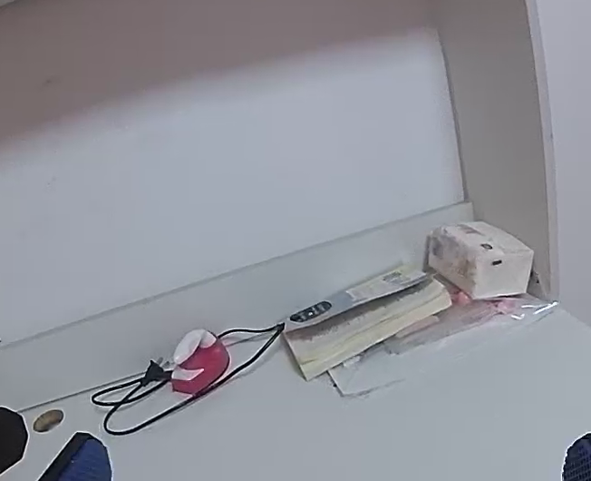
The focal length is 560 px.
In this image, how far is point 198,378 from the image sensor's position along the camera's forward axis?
684mm

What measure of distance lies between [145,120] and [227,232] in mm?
187

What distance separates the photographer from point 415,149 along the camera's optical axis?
2.576ft

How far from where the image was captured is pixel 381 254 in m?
0.80

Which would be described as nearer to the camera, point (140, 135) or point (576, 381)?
point (576, 381)

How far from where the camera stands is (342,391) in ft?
2.03

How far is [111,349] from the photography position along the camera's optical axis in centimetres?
73.8

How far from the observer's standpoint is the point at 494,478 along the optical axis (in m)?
0.45

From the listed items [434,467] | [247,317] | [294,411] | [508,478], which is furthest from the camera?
[247,317]

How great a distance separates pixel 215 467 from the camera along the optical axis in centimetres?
55.0

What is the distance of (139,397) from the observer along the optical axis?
2.284ft

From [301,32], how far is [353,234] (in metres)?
0.29

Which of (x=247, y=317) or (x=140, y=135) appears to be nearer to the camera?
(x=140, y=135)

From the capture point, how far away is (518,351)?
609mm

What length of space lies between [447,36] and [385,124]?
15.5cm

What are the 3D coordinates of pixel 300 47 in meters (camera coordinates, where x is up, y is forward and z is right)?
(0.252, 0.701, 0.004)

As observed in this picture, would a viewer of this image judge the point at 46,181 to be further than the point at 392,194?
No

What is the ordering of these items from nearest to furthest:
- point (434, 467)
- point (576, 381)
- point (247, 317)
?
point (434, 467)
point (576, 381)
point (247, 317)

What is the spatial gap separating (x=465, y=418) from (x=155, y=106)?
1.697ft

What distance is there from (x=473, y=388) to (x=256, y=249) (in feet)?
1.15

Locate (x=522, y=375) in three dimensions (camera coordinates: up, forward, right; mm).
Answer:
(-147, 570, 251)

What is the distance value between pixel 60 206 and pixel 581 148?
0.82 meters

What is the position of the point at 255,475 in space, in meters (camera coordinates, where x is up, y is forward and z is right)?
(-0.234, 0.527, -0.043)
